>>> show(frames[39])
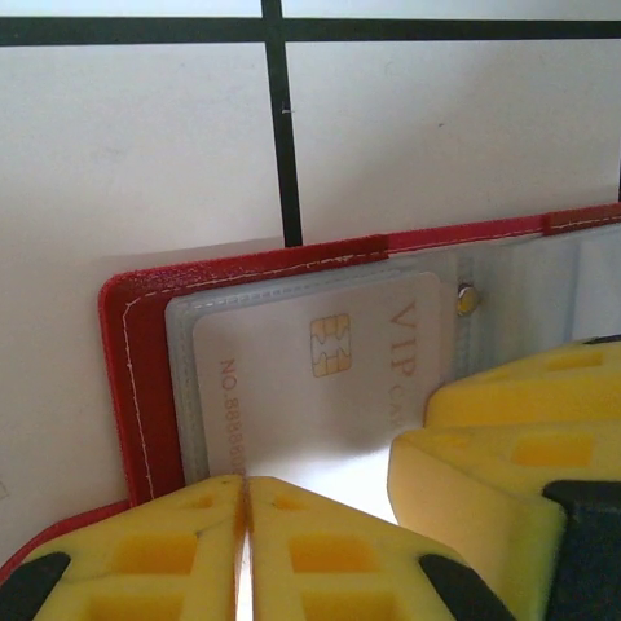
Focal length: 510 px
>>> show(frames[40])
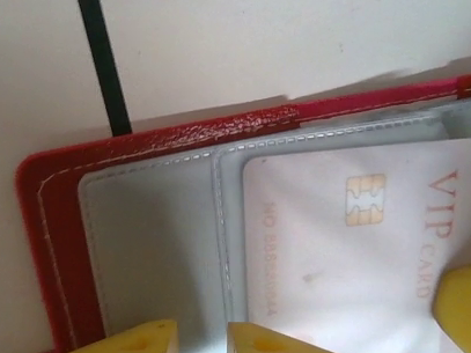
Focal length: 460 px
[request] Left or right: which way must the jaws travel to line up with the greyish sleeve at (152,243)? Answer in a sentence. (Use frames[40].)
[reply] Compared with the jaws, the greyish sleeve at (152,243) is off to the left.
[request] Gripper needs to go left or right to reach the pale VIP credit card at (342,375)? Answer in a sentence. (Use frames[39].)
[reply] Measured against the claw, the pale VIP credit card at (342,375) lies right.
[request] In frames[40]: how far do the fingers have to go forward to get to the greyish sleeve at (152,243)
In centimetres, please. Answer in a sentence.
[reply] Ignoring sideways offset, the greyish sleeve at (152,243) is ahead of the fingertips along the approach axis by 0.7 cm.
